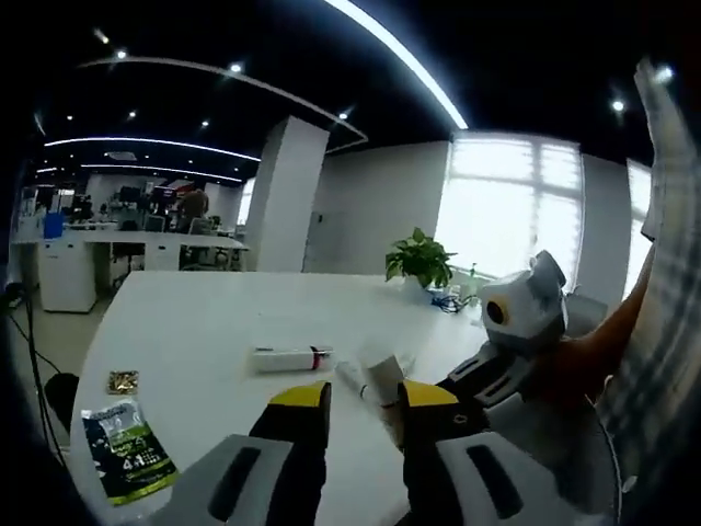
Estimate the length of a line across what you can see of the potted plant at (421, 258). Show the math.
True span ≈ 33.0 cm
Endpoints: (390, 251), (448, 264)
Apparent span = sqrt((448 - 390)^2 + (264 - 251)^2) = 59 px
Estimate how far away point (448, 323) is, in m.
0.865
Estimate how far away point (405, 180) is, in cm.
283.8
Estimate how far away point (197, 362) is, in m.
0.319
